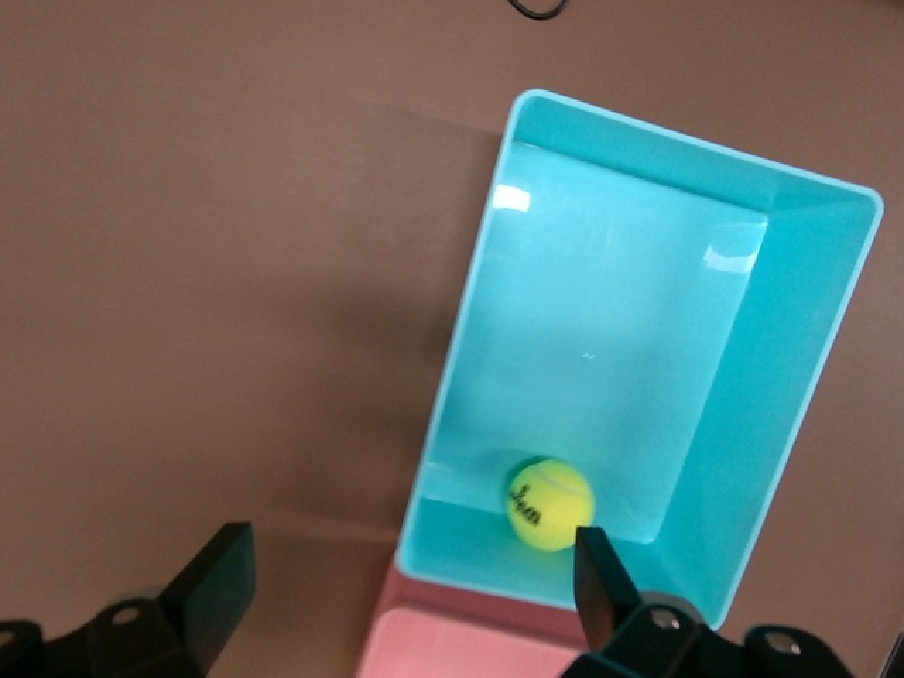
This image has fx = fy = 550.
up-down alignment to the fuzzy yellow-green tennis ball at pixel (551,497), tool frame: Down: 85 millimetres
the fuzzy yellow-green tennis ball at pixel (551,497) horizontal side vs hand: Right
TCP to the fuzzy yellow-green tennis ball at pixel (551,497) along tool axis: 236 millimetres
